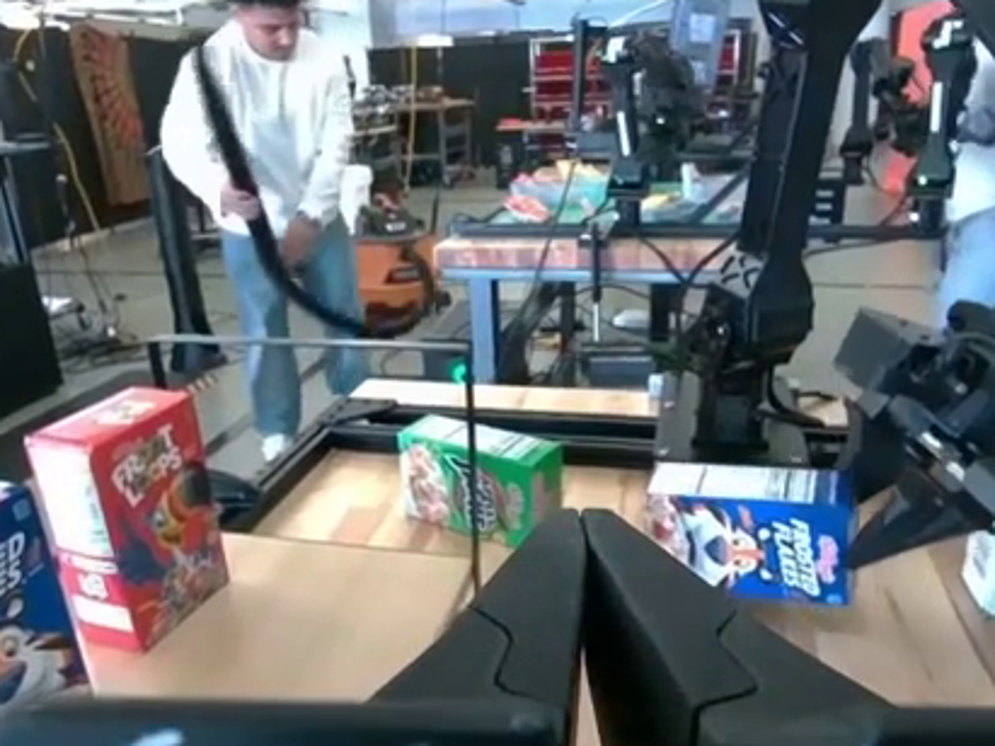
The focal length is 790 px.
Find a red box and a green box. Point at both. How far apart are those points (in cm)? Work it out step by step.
Red box: pixel (119, 473), depth ≈ 38.0 cm
Green box: pixel (519, 492), depth ≈ 55.1 cm
Difference across the image ≈ 19.7 cm
Depth difference = 55.1 - 38.0 = 17.1 cm
Total distance = √(difference across the image² + depth difference²) = √(19.7² + 17.1²) = 26.1 cm
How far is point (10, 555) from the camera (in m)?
0.32
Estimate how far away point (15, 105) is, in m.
4.07
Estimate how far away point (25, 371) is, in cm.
329.3
